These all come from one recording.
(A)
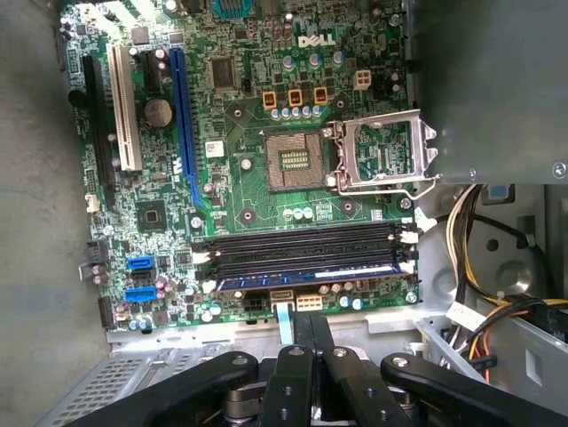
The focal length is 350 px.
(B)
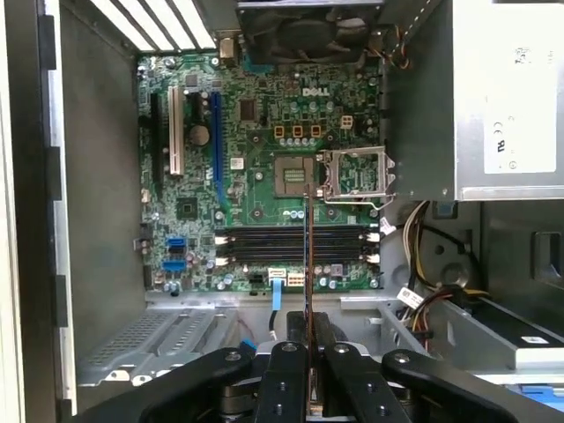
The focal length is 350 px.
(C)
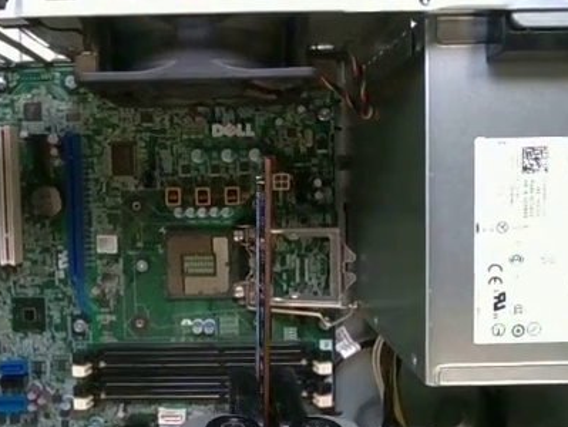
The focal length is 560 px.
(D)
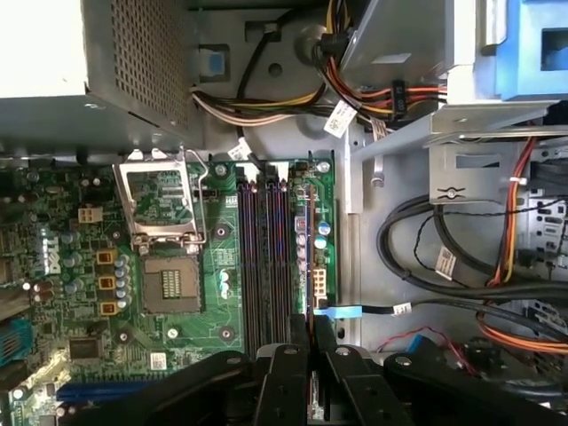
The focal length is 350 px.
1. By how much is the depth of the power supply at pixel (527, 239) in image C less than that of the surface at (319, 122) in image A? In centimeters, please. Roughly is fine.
3 cm
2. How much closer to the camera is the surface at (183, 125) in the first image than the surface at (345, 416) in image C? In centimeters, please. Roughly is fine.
13 cm
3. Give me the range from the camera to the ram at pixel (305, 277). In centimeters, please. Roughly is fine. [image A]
roughly 25 cm
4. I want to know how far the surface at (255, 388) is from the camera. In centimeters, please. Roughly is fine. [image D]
roughly 11 cm
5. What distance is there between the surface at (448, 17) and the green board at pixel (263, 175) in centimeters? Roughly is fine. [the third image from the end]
roughly 20 cm
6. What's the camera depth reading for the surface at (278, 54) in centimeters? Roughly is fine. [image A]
roughly 25 cm
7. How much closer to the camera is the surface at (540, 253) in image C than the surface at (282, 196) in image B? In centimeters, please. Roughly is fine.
13 cm
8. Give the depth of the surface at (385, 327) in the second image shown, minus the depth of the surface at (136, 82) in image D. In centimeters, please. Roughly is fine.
21 cm
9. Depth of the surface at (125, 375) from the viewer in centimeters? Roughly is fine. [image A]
roughly 24 cm
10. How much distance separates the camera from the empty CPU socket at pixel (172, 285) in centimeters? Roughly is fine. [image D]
roughly 25 cm
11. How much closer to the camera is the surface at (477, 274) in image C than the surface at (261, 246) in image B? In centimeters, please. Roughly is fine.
13 cm
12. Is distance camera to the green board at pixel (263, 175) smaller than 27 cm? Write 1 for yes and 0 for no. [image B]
0
